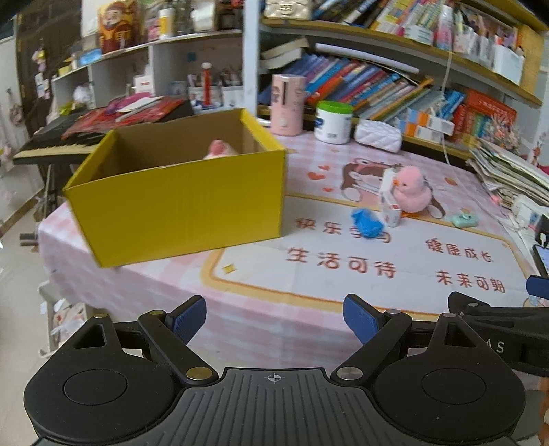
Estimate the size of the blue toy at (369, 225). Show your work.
Physical size ≈ 4.8 cm
Endpoints: (358, 208), (377, 237)
Size in pixels = √((377 − 358)² + (237 − 208)²) = 35 px
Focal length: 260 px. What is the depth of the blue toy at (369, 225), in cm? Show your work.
Distance = focal length × physical size ÷ size in pixels = 260 × 4.8 ÷ 35 = 35.7 cm
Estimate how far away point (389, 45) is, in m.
0.563
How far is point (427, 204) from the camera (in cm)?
36.6
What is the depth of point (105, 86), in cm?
86.2
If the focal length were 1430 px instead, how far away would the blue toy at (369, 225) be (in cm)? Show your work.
Distance = focal length × physical size ÷ size in pixels = 1430 × 4.8 ÷ 35 = 196.1 cm
